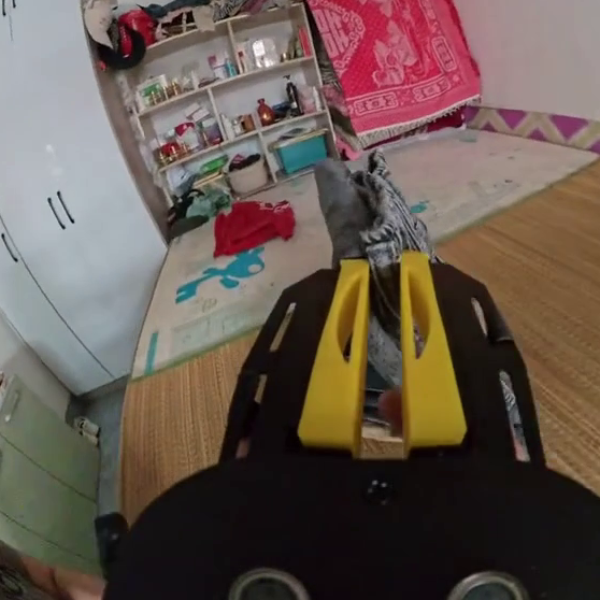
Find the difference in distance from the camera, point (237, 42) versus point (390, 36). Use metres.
by 0.30 meters
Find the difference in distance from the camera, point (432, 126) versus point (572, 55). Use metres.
by 1.13 meters
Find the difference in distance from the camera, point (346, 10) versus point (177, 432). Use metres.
by 0.75 meters
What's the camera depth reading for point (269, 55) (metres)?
1.96 meters from the camera.
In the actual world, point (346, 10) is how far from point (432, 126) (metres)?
About 1.13 meters apart.
